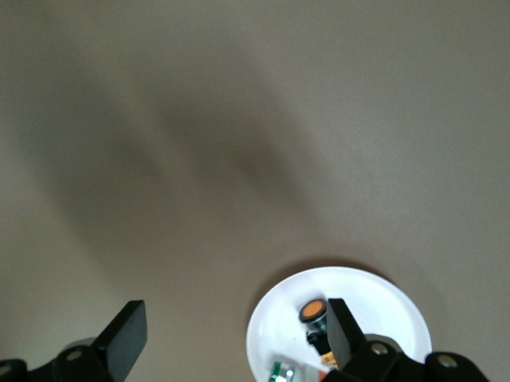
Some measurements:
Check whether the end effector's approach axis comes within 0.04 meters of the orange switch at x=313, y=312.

no

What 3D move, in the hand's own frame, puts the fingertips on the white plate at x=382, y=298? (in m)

0.139 meters to the right, 0.064 meters down and 0.136 meters forward

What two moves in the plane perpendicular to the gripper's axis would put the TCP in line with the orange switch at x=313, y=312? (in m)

0.068 meters to the right and 0.075 meters down

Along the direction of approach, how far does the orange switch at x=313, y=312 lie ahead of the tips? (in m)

0.132 meters

